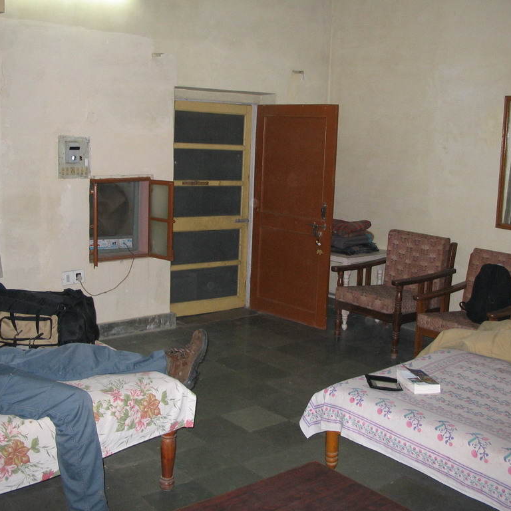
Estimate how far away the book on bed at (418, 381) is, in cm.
308.5
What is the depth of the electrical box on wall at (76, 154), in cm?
485.5
